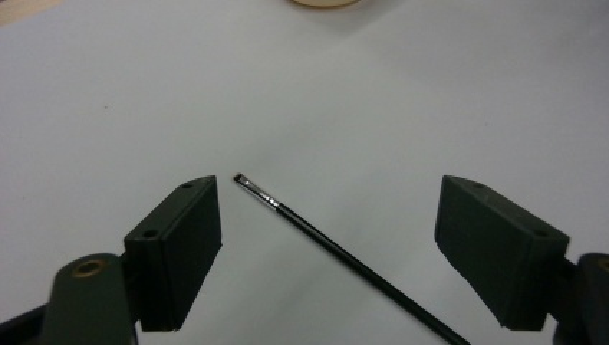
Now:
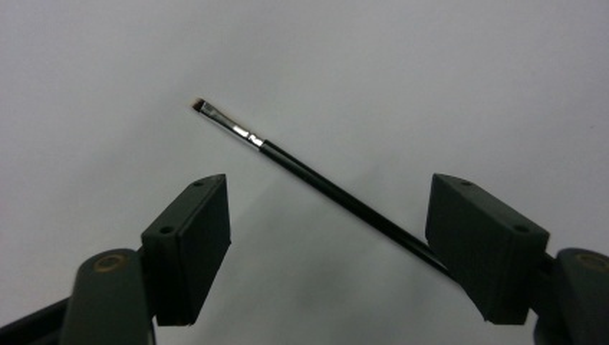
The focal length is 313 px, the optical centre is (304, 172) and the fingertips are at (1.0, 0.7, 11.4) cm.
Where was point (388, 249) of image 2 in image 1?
[382, 302]
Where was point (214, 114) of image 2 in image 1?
[247, 183]
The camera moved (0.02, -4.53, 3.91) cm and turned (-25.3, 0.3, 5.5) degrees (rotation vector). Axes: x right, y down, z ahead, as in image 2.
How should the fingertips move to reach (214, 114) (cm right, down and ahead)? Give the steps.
In image 1: (247, 183)
Lens distortion: small
Corrected for the turn = (247, 183) rotated by (25.3, -0.3, -5.5) degrees = (235, 44)
Parallax in y = 44 − 114 = -70 px
Pixels from centre = 44 − 172 = -128 px
Depth = (focal length × move down − pixels from centre × move ahead) / parallax = (313 × (-4.53) − (-128) × 3.91) / (-70) = (-1417.89 − (-500.48)) / (-70) = -917.41 / (-70) = 13.1 cm
Right of the camera = (x − centre x) × depth / focal length = (214 − 304) × 13.1 / 313 = -3.8 cm
Down from the camera = (y − centre y) × depth / focal length = (114 − 172) × 13.1 / 313 = -2.4 cm
Offset = (right, down, depth) − fingertips = (-3.8, -2.4, 13.1) − (1.0, 0.7, 11.4) = (-4.8, -3.1, 1.7) cm
Is that point where the fingertips would close? no
